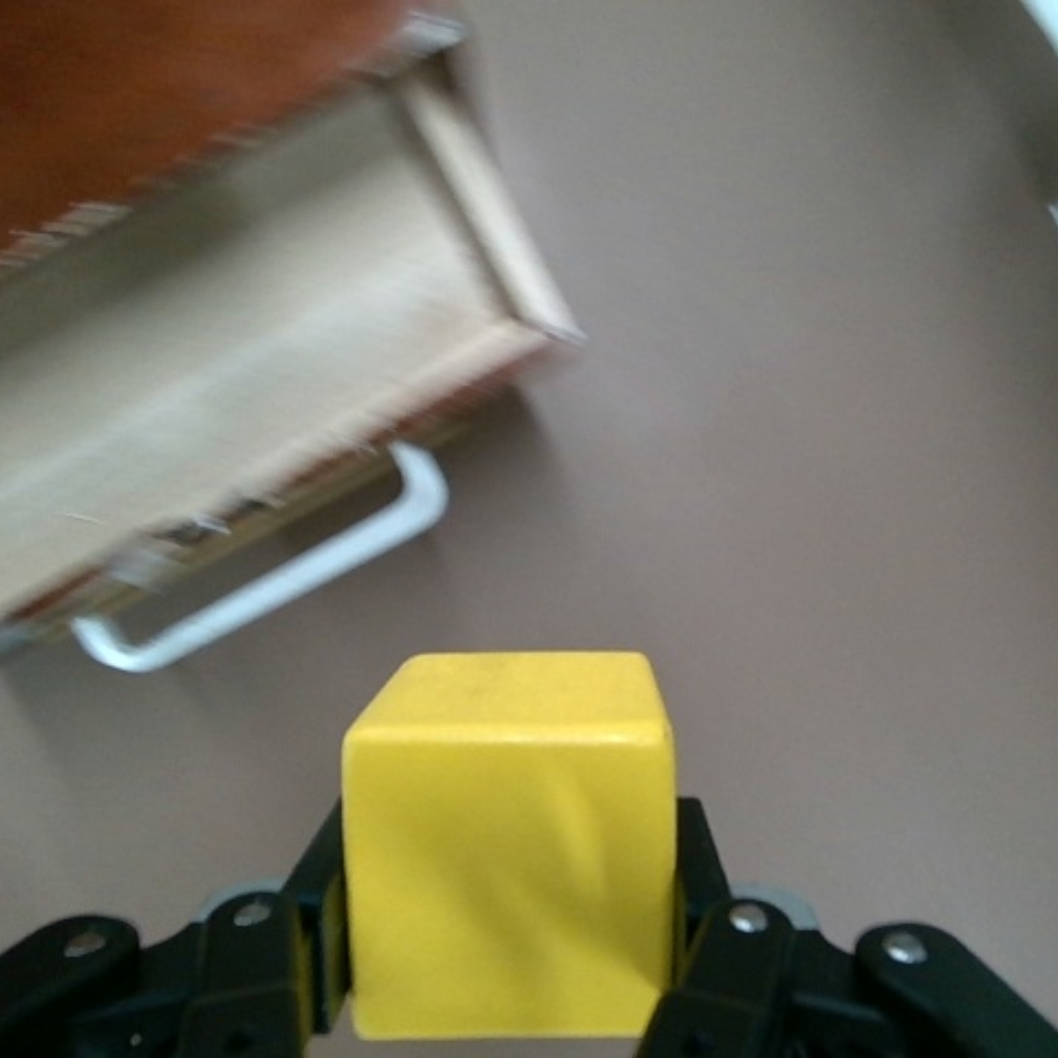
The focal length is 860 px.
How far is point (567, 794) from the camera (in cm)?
12.3
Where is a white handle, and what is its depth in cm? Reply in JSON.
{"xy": [417, 508], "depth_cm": 37.1}
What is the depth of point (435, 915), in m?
0.124
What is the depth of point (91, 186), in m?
0.301
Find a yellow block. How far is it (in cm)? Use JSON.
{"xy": [505, 776], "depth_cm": 12.3}
